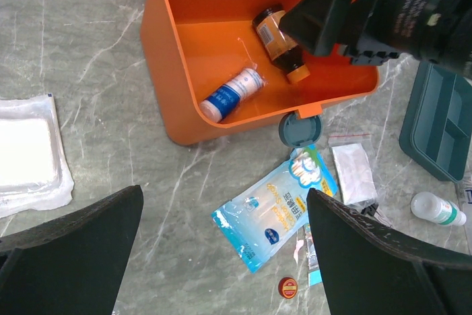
how wide would u say the small white bottle at (435, 210) is
A rough figure will do. Tell me briefly.
Answer: 39 millimetres
The small white bottle at (435, 210) or the blue packet at (258, 220), which one's closer? Tell me briefly.
Answer: The blue packet is in front.
If I drew a straight line from the small white bottle at (435, 210) to the blue packet at (258, 220), how long would it be? A rough figure will do. Tell me briefly.
Answer: That's roughly 313 millimetres.
